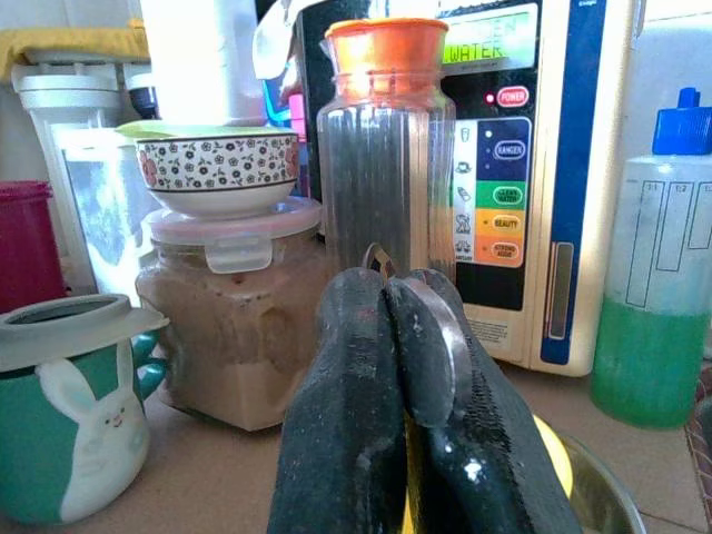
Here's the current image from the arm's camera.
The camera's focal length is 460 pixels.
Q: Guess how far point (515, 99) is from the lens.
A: about 0.278 m
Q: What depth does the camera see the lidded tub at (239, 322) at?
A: about 0.263 m
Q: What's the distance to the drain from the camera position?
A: This image doesn't seem to have a drain in it.
